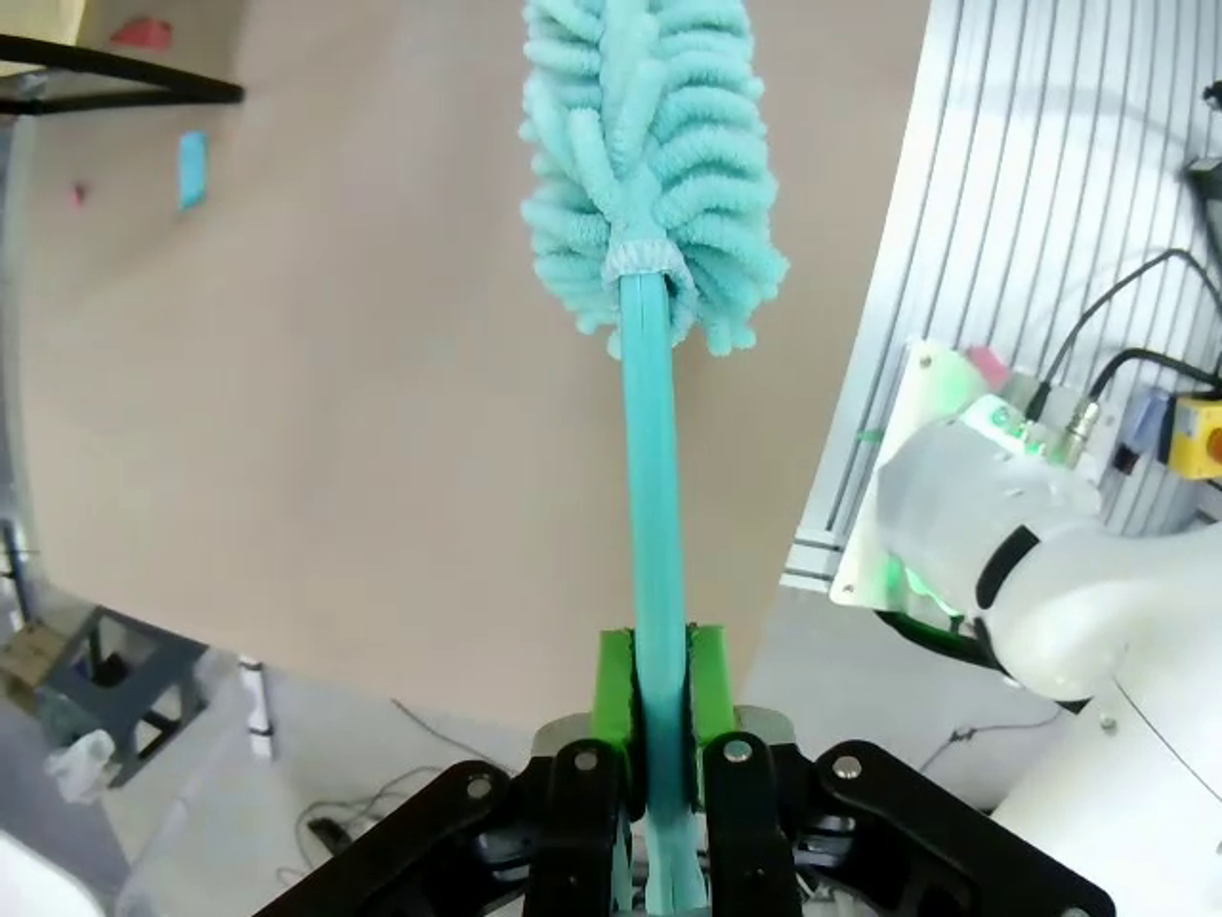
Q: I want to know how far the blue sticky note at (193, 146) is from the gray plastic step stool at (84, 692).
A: A straight line from the blue sticky note at (193, 146) to the gray plastic step stool at (84, 692) would be 145.2 centimeters long.
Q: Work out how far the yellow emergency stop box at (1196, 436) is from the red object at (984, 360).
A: The yellow emergency stop box at (1196, 436) and the red object at (984, 360) sit about 24.7 centimeters from each other.
